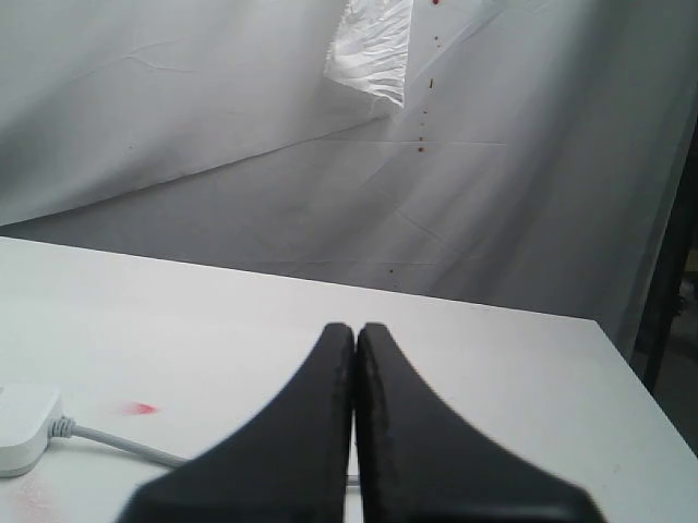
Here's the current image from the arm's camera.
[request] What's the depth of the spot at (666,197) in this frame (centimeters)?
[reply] The spot at (666,197) sits about 109.5 cm away.
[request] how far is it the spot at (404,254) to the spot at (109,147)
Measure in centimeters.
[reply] 59.6 cm or so.
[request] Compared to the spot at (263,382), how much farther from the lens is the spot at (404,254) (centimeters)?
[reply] Roughly 59.1 cm farther from the camera.
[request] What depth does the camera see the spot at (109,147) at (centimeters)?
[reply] Looks like 99.0 cm.
